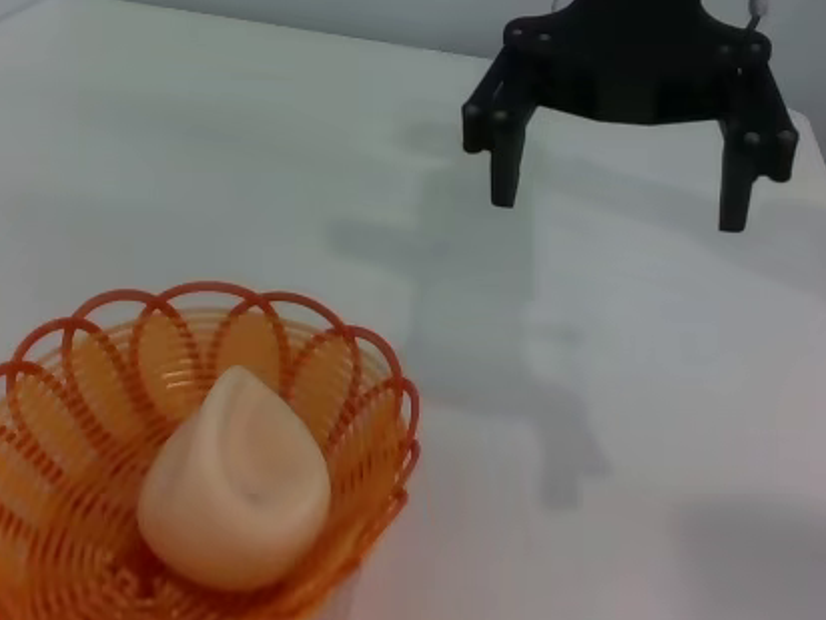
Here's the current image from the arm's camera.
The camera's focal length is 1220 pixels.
For the pastry versus the basket, closer to the camera is the pastry.
The distance from the pastry at (231, 486) to the basket at (53, 356) is 3.9 inches.
In reality, the pastry is 2.0 inches wide.
